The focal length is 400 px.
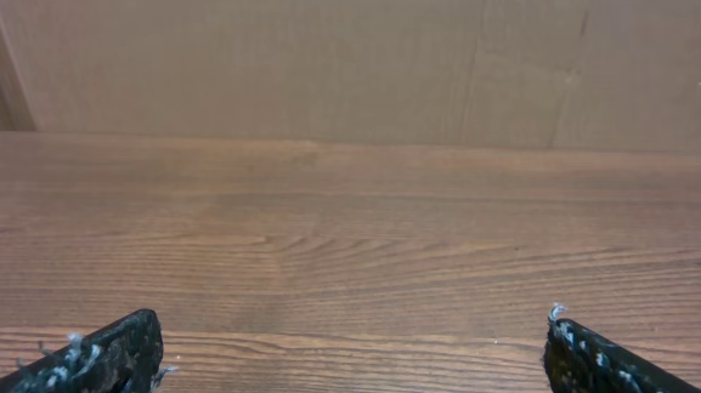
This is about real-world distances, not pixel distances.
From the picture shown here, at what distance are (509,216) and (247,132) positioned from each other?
1.323ft

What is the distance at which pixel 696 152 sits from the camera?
2.013ft

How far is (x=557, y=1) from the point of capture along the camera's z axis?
1.700 ft

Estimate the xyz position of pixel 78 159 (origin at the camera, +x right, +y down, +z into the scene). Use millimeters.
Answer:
(-375, -51, 549)

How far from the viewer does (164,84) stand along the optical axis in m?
0.59

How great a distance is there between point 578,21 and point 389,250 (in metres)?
0.43

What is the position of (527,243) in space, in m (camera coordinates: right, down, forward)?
(0.183, 0.048, 0.402)

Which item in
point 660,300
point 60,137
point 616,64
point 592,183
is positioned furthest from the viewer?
point 60,137

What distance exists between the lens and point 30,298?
1.073 ft

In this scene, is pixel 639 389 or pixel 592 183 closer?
pixel 639 389

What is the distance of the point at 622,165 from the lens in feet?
1.86

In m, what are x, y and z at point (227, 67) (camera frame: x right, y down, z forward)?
(-0.177, -0.187, 0.573)

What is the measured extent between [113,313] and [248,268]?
109 millimetres

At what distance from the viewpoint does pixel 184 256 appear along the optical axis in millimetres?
375

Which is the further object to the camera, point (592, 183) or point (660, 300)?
point (592, 183)

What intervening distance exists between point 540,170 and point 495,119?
107 millimetres

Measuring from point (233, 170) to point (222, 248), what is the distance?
0.17 metres

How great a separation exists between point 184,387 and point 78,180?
0.36m

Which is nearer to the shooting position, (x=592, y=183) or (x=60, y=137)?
(x=592, y=183)

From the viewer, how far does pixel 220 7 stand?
1.755 feet

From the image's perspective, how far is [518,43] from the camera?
0.55 m

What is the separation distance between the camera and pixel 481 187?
0.50 meters

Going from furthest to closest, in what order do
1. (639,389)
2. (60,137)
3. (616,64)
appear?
(60,137)
(616,64)
(639,389)
